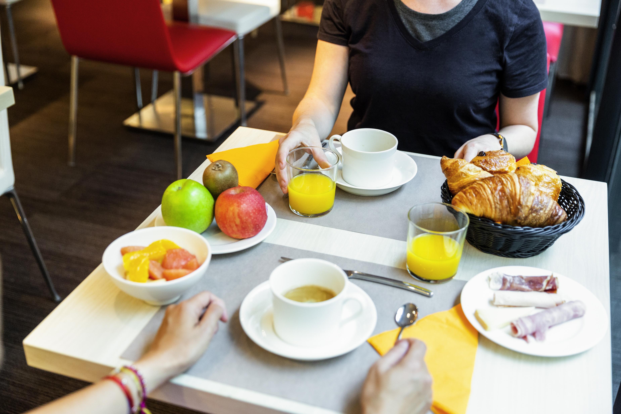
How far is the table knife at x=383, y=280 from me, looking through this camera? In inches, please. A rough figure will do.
Roughly 42 in.

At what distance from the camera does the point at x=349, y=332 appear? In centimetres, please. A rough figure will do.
Close to 97 cm.

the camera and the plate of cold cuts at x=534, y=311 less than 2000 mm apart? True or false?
true

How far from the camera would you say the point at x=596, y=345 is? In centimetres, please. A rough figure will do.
Maybe 97 cm.

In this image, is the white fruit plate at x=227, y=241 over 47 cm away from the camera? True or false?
true

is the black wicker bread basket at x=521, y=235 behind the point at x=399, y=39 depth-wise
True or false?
false

